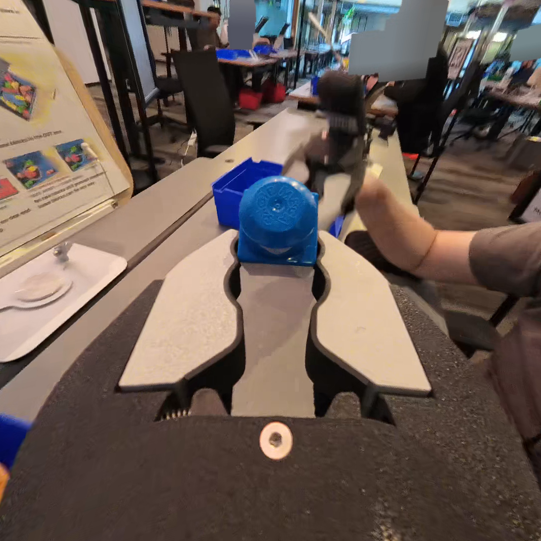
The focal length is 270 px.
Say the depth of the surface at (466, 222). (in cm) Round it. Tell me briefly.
221 cm from the camera.
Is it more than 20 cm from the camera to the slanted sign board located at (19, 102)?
Yes
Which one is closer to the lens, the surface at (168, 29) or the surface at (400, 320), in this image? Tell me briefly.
That's the surface at (400, 320).
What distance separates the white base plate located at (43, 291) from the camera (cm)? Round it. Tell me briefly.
The white base plate located at (43, 291) sits about 45 cm away.
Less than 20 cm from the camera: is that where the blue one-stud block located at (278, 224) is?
Yes
